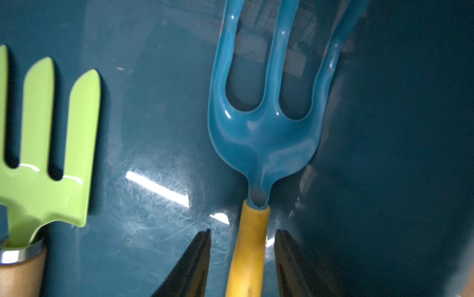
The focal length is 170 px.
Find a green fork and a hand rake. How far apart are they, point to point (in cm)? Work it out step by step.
Green fork: at (46, 144), depth: about 9.4 cm
Hand rake: at (264, 138), depth: about 9.9 cm
Gap in the image plane: about 12.5 cm
Depth gap = 9.9 - 9.4 = 0.5 cm
Straight-line distance = sqrt(gap in the image plane^2 + depth gap^2) = sqrt(12.5^2 + 0.5^2) = 12.5 cm
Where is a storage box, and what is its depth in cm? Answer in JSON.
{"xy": [153, 103], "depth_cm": 9.8}
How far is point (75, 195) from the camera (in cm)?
9.8
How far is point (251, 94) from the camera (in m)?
0.099
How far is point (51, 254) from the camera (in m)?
0.110
